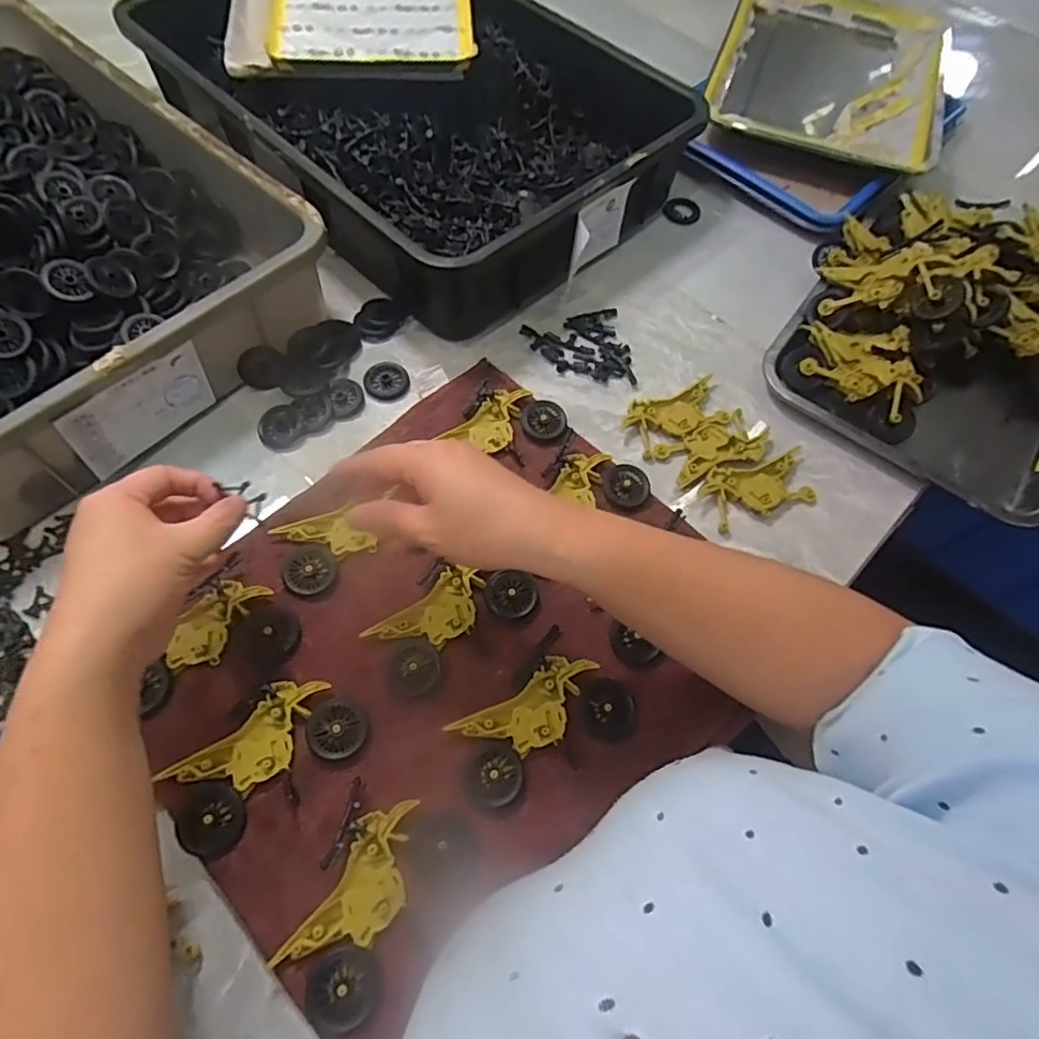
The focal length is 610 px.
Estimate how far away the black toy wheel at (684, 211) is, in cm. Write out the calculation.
Endpoints: (662, 211), (700, 211)
Actual size ≈ 4.2 cm
Apparent size = 700 - 662 = 38 px
Distance = focal length × actual size / apparent size = 610 × 4.2 / 38 = 67.4 cm
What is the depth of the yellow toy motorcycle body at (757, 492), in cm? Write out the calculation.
Endpoints: (698, 493), (799, 454)
Actual size ≈ 8.8 cm
Apparent size = √((799 - 698)² + (493 - 454)²) = 108 px
Distance = focal length × actual size / apparent size = 610 × 8.8 / 108 = 49.7 cm
